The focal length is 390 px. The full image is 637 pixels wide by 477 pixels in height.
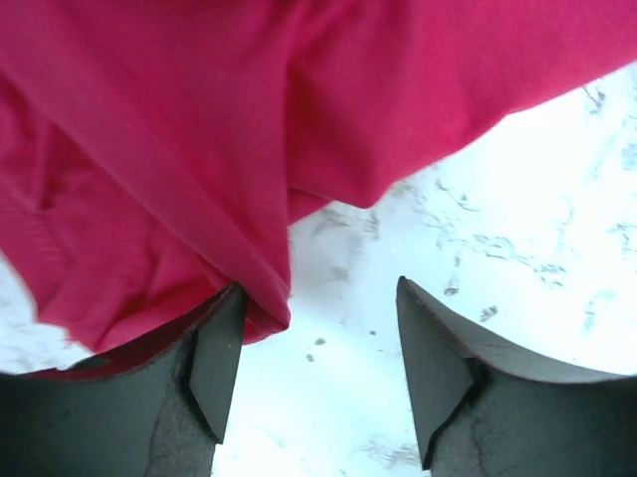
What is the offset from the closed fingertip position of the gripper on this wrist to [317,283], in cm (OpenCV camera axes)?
(-0.2, 0.2, 3.6)

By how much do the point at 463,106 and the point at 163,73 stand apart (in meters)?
0.104

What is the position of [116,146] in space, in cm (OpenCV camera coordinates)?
(-6.8, -3.1, 12.7)

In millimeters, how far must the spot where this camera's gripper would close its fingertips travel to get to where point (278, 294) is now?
17

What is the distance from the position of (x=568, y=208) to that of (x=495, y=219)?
33 millimetres

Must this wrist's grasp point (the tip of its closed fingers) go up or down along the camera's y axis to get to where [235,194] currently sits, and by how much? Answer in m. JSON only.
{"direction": "up", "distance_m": 0.035}

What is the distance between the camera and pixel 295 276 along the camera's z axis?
0.601ft

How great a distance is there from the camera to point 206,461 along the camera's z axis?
0.097m

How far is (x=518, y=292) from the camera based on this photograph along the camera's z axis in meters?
0.190

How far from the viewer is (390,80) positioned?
13.0cm

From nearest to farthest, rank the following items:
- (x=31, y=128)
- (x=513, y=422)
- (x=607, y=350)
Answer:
(x=513, y=422)
(x=31, y=128)
(x=607, y=350)

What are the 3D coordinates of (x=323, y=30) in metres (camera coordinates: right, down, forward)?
(0.000, -0.067, 0.123)

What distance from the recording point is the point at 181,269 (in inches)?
6.52

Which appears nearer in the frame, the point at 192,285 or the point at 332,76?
the point at 332,76

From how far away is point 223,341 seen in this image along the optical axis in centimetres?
11.2

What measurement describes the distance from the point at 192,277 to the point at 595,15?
174 mm

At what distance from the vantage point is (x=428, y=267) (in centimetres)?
18.2

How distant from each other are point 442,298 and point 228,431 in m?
0.147

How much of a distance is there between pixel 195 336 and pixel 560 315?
0.184 metres

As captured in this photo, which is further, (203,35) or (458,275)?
(458,275)

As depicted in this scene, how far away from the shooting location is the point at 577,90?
149 mm

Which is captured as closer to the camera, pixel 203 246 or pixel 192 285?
pixel 203 246

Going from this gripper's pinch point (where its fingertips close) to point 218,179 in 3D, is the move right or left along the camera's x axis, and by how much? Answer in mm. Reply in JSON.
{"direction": "left", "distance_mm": 36}

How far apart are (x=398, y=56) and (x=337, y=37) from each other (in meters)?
0.021

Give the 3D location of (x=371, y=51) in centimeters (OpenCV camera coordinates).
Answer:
(1.5, -6.1, 12.5)

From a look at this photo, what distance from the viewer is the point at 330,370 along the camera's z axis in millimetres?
209

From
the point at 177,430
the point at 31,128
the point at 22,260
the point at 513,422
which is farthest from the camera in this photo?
the point at 22,260
